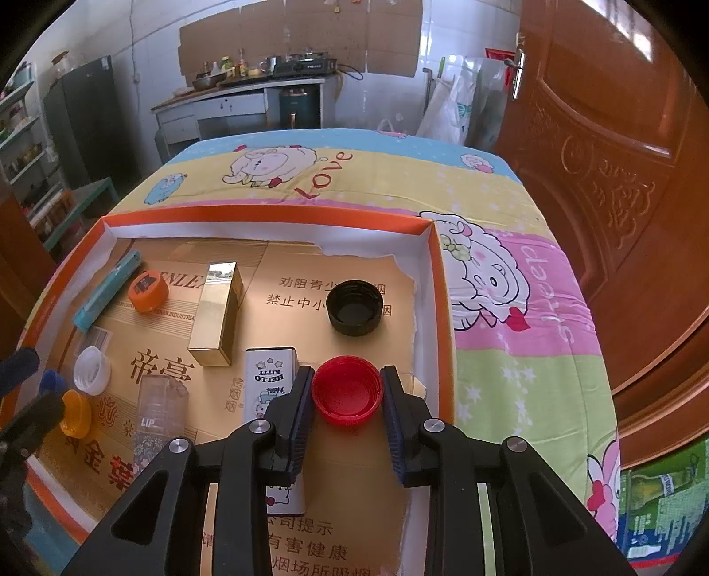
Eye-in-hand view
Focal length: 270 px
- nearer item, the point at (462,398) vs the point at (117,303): point at (462,398)
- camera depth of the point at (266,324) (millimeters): 146
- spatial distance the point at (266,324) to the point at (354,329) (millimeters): 49
